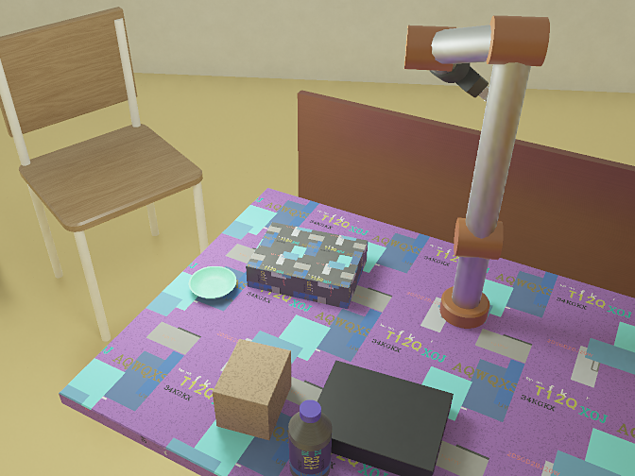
Question: Depth estimate for the box seen at x=252, y=389, please. Report lengths in millimeters.
Answer: 1035 millimeters

Question: Give the depth of the bottle seen at x=310, y=441 relative to the camera. Report lengths in millimeters.
Answer: 947 millimeters

Question: Estimate, in the real 3D scene, the distance from the bottle seen at x=310, y=441 to the point at x=381, y=442. Report lengths in millimeters.
Answer: 131 millimeters

Question: How far is the box seen at x=252, y=389 away from the point at x=584, y=259 (millimeters)?
Answer: 866 millimeters

Question: I'm trying to tell which is farther from the camera, the point at x=243, y=358 or the point at x=584, y=259.
Answer: the point at x=584, y=259

Question: I need the actual distance from the point at x=243, y=358 to the point at x=132, y=195, not the on-screen one. Report lengths in millimeters.
Answer: 985 millimeters

Question: What is the depth separation between the point at x=381, y=442 and the point at x=80, y=335, the farther of the two (millimeters)?
Answer: 1095 millimeters

